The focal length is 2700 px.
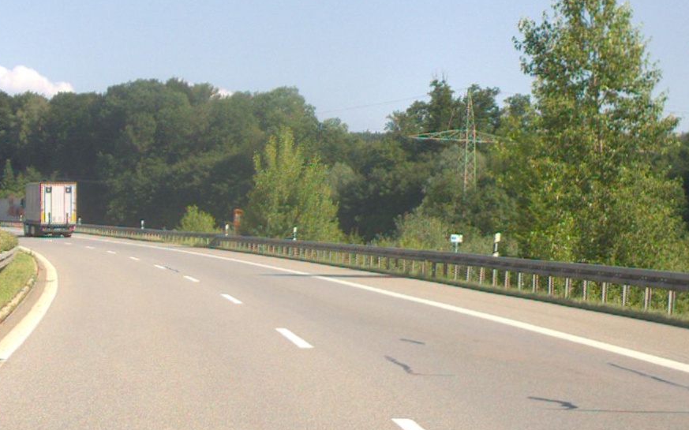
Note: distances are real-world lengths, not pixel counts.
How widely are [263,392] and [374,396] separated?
42.6 inches

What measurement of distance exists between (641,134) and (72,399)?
49.8 m

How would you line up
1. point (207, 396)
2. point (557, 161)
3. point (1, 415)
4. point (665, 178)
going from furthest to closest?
point (557, 161) → point (665, 178) → point (207, 396) → point (1, 415)

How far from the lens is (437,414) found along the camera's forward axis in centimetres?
2063

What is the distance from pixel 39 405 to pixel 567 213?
5676cm

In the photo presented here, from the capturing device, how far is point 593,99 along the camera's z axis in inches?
2762

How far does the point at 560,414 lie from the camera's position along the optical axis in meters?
21.1

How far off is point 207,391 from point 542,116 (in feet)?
159

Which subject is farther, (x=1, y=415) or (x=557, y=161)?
(x=557, y=161)

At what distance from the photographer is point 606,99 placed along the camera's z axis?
70278mm

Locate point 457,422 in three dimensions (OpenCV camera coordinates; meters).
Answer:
(0.82, 1.51, 19.80)

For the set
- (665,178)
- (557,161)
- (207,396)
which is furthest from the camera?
(557,161)

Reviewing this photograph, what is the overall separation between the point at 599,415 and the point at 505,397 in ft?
6.64

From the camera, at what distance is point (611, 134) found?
72398 millimetres

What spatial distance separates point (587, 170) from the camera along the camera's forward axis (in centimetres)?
7078

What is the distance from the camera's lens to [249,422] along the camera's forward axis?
64.3 ft

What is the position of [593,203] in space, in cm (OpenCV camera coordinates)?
(637, -29, 6988)

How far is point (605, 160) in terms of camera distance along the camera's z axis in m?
69.9

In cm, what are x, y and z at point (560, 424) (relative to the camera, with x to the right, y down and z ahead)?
(159, 153, 1998)

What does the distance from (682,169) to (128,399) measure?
5036 centimetres

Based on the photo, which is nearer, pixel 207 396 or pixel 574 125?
pixel 207 396

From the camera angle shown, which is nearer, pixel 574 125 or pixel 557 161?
pixel 574 125

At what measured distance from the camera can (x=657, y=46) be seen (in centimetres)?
7058
